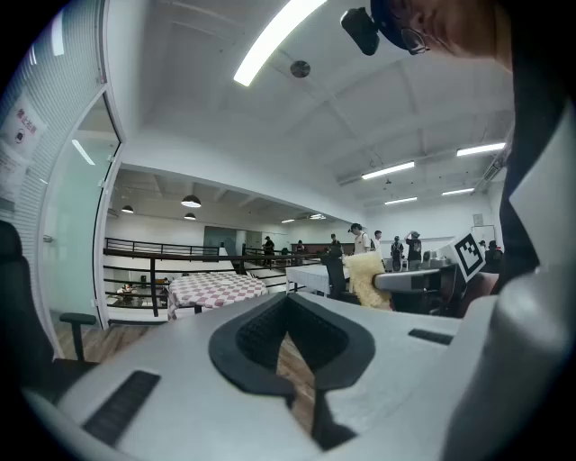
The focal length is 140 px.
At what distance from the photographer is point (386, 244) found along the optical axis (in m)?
4.716

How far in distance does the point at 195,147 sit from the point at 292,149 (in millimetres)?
2156

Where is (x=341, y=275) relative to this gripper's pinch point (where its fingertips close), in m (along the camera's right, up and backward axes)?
(0.764, -0.618, -1.618)

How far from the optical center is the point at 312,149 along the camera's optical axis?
302.8cm

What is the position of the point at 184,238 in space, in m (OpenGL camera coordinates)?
(-4.874, -0.521, -5.616)

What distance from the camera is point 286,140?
283.6 centimetres

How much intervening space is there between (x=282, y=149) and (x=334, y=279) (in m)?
2.762

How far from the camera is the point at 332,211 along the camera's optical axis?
3.760 m

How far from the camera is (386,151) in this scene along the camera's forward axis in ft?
8.336

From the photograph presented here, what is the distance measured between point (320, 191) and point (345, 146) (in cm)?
128.6

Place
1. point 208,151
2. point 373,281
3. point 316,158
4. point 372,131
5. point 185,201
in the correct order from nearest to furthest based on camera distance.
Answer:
1. point 373,281
2. point 208,151
3. point 372,131
4. point 185,201
5. point 316,158

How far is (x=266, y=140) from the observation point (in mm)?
2528

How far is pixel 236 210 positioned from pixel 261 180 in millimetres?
4884

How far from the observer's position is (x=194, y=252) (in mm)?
5881

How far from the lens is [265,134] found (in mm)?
2517

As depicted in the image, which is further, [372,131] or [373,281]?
[372,131]

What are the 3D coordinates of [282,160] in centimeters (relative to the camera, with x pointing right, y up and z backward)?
(-7.2, 144.2, -274.9)

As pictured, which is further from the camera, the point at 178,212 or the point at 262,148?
the point at 178,212

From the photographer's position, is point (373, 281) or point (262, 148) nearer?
point (373, 281)

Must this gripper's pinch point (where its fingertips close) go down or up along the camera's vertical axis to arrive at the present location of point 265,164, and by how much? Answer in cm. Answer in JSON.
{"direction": "up", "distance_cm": 127.2}

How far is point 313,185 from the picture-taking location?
10.972ft

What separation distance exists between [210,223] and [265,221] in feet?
9.024

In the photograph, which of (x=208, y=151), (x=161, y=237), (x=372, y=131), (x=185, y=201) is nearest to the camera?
(x=208, y=151)

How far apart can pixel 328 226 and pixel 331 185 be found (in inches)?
110.80

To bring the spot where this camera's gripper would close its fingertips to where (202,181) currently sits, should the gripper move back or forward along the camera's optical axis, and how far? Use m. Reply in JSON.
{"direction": "forward", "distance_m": 1.684}

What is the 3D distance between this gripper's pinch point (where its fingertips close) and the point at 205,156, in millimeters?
2343

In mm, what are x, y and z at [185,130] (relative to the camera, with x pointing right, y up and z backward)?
(-1544, 1511, -1540)
